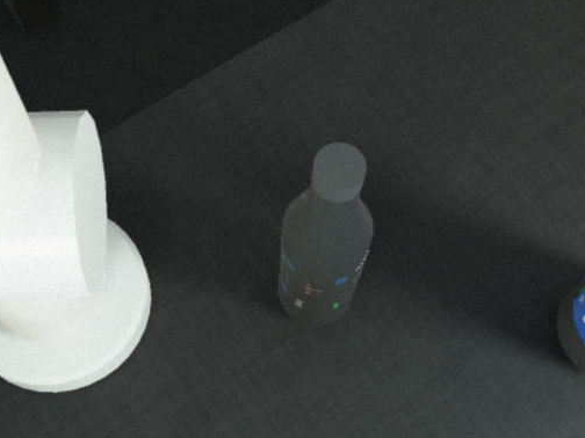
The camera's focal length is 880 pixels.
**Question:** What's the as-the-crow-flies distance from the bottle at pixel (x=325, y=239) to the spot at pixel (x=124, y=33)?
**Answer:** Around 1464 mm.

**Question:** The spot at pixel (x=361, y=19) vs the bottle at pixel (x=325, y=239), which is nearer the lens?
**Answer:** Should be the bottle at pixel (x=325, y=239).

**Question:** Compute the depth of the spot at pixel (x=124, y=33) in camera coordinates.
**Answer:** Roughly 1900 mm from the viewpoint.

**Question:** Depth of the spot at pixel (x=124, y=239) from the viewer?
**Answer:** Maybe 683 mm.

**Question:** Distance of the spot at pixel (x=226, y=150) from the lens?
**Answer:** About 753 mm from the camera.

